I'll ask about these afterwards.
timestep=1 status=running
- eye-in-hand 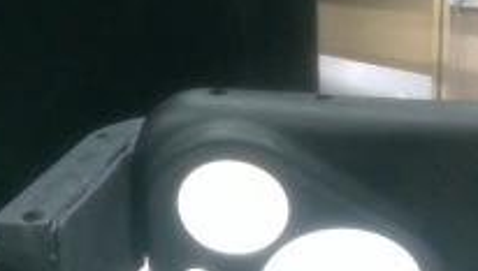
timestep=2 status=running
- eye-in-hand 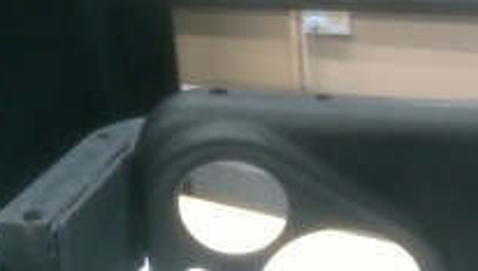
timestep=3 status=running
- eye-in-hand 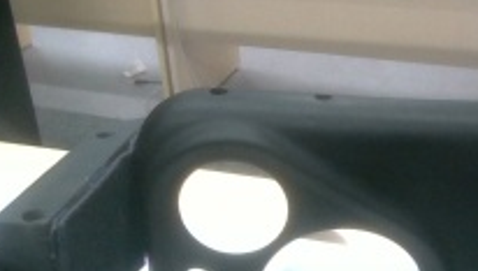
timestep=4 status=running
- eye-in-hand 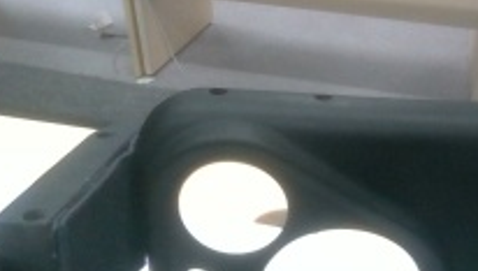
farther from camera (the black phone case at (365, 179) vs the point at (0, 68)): The point at (0, 68)
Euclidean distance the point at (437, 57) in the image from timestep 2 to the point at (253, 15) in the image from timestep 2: 67 cm
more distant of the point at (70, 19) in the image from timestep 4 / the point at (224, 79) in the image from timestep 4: The point at (70, 19) in the image from timestep 4
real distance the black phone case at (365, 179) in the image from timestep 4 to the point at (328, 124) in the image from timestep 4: 1 cm
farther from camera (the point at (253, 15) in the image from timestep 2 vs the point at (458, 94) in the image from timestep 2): The point at (253, 15) in the image from timestep 2
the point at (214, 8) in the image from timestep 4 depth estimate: 231 cm
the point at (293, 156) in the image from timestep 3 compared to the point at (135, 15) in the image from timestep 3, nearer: The point at (293, 156) in the image from timestep 3
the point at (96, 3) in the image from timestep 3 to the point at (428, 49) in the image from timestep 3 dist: 114 cm
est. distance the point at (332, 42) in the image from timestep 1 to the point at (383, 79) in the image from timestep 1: 52 cm
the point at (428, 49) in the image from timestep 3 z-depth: 150 cm
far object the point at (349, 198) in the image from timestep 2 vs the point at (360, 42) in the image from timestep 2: The point at (360, 42) in the image from timestep 2
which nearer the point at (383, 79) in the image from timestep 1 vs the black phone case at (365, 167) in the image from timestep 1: The black phone case at (365, 167) in the image from timestep 1
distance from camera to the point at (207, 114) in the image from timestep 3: 8 cm
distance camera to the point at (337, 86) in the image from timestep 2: 177 cm
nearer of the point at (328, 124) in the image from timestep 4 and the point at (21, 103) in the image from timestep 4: The point at (328, 124) in the image from timestep 4
